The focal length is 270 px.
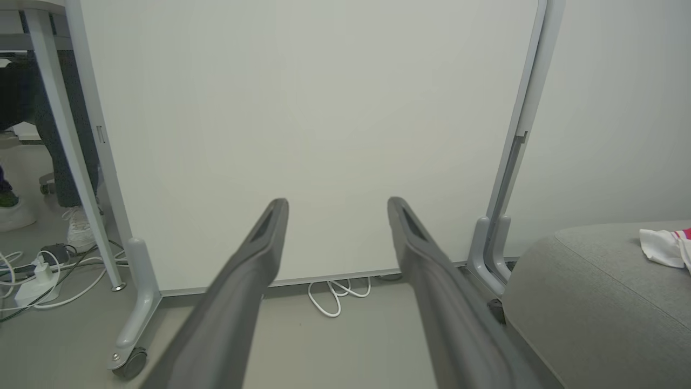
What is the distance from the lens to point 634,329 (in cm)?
36.1

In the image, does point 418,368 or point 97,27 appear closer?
point 97,27

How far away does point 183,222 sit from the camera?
2.088ft

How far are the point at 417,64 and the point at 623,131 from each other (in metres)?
0.728

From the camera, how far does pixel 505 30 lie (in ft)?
2.013

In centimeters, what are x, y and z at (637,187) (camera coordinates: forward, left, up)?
(88.6, -102.9, -0.7)

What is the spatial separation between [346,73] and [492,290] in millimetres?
742

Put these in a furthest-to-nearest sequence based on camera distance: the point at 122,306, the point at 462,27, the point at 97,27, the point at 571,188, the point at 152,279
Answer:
the point at 571,188
the point at 122,306
the point at 152,279
the point at 462,27
the point at 97,27

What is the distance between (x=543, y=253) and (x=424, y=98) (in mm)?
428

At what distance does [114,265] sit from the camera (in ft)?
2.558

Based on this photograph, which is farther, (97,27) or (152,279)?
(152,279)

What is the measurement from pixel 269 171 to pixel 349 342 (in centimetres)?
47.5

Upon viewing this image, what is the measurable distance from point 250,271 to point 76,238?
1.304 metres

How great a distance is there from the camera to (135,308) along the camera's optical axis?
62.8 centimetres

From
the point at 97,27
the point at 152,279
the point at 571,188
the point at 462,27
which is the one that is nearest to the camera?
the point at 97,27

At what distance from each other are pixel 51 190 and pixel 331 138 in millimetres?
1784

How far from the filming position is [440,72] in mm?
623

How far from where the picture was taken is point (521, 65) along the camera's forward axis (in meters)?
0.654

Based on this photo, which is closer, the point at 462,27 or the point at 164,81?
the point at 164,81

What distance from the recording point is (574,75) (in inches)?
27.00

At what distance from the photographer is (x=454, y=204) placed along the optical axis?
30.41 inches

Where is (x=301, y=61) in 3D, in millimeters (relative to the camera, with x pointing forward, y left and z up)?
(558, 94, 262)

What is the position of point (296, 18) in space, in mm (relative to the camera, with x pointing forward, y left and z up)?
(527, 99, 336)
